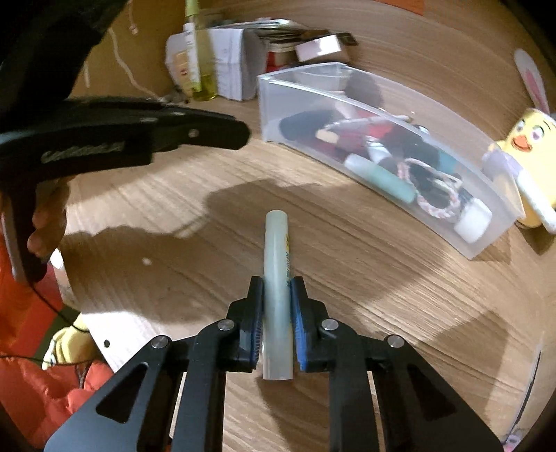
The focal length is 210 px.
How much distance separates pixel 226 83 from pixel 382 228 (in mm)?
327

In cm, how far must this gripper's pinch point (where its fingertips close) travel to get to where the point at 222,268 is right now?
3.8

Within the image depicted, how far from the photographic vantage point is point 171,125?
82mm

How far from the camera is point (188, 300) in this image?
0.12 m

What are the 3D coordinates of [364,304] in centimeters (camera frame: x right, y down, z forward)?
(5.7, 4.6, 12.1)

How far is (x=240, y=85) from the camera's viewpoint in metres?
0.28

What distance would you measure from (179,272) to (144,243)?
45mm

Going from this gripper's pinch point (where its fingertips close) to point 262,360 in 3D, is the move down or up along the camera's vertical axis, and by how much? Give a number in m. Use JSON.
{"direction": "down", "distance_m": 0.035}

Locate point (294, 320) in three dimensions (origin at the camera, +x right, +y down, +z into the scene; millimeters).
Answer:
(10, 43, 97)

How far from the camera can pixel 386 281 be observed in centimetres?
12.9

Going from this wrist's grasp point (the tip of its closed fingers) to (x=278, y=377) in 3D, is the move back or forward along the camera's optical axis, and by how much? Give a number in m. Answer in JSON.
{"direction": "back", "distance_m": 0.041}

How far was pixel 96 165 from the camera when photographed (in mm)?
52

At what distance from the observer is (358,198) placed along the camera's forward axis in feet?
0.57

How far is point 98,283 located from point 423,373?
0.21 m

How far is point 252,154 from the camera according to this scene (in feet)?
0.70

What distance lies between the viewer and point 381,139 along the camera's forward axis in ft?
0.45

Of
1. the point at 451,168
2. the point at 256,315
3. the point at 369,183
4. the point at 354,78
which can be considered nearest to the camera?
the point at 256,315

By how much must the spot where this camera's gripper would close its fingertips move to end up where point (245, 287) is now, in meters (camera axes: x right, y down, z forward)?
(-0.019, -0.002, 0.001)

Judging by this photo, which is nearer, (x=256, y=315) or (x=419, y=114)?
(x=256, y=315)

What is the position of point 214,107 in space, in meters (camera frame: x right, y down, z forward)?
(-0.097, -0.200, 0.299)

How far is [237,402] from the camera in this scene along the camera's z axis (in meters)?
0.09

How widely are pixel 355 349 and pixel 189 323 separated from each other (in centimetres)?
9.7

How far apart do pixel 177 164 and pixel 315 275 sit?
0.18 m

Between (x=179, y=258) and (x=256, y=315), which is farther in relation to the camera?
(x=179, y=258)

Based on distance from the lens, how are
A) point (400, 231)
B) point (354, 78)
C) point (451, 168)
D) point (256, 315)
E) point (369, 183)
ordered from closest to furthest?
point (256, 315), point (451, 168), point (400, 231), point (369, 183), point (354, 78)

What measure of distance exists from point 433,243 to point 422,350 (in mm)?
90

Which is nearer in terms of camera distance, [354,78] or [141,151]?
[141,151]
